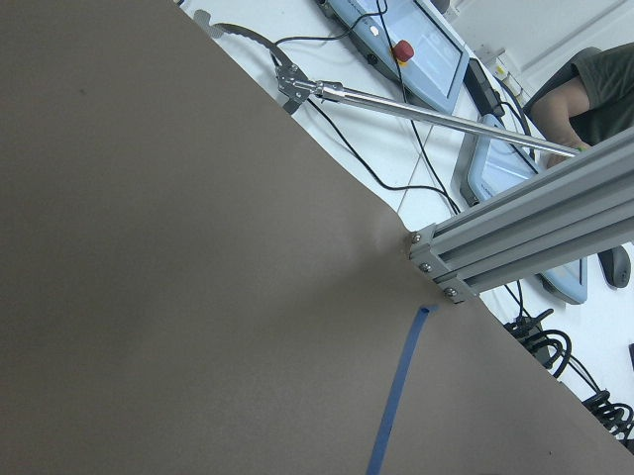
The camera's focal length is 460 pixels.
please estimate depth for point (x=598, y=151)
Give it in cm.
about 28.7 cm

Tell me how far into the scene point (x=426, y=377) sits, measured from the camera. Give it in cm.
about 35.0 cm

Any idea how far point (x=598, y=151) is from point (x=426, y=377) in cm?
about 19.5 cm

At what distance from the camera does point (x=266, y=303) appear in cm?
about 28.9 cm

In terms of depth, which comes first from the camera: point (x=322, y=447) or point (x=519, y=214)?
point (x=322, y=447)

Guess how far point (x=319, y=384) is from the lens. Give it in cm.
about 28.9 cm

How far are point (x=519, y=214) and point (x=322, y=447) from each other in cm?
about 20.0 cm

